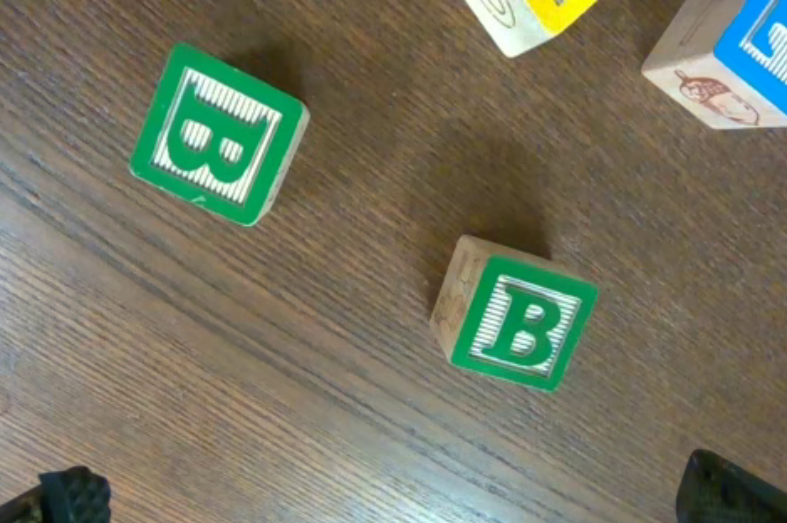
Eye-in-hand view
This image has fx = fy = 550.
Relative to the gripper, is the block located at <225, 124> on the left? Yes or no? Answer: yes
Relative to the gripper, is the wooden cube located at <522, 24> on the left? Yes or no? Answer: no
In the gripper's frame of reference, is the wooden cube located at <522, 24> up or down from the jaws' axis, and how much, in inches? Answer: 3.0 inches up
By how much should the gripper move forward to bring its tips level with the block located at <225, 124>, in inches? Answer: 2.0 inches
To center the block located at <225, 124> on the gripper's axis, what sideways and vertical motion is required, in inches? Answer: 1.3 inches left, 2.2 inches up
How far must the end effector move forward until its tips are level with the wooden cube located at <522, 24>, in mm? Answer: 71 millimeters
